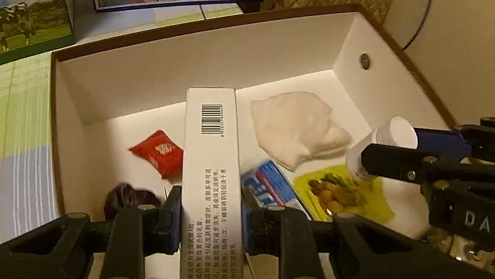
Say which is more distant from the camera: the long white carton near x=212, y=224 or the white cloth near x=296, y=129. The white cloth
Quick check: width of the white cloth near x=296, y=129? 0.087 meters
